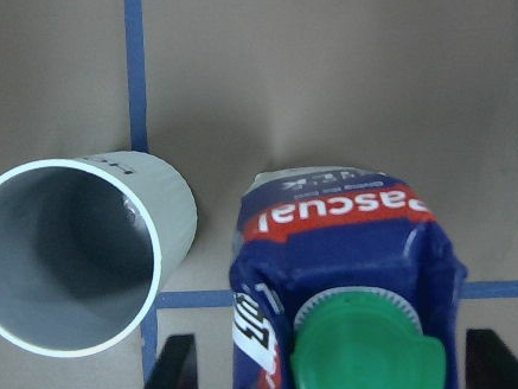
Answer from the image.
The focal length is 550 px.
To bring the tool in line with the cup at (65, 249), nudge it left.
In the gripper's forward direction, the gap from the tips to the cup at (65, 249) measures 15 cm.
